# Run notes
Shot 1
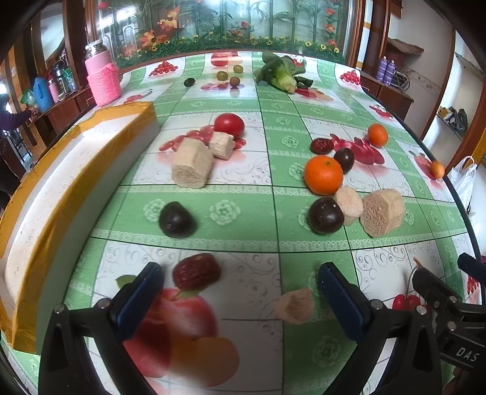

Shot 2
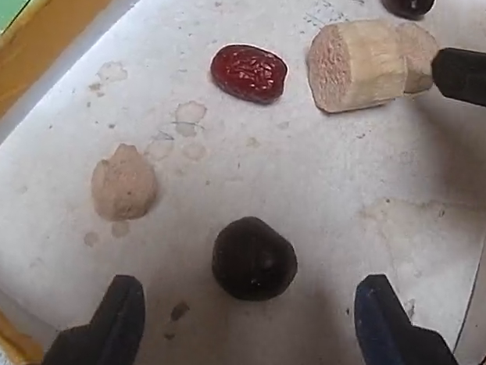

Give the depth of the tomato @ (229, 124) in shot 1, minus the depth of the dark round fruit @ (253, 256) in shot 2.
3.9 cm

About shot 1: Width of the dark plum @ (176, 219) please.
about 2.7 cm

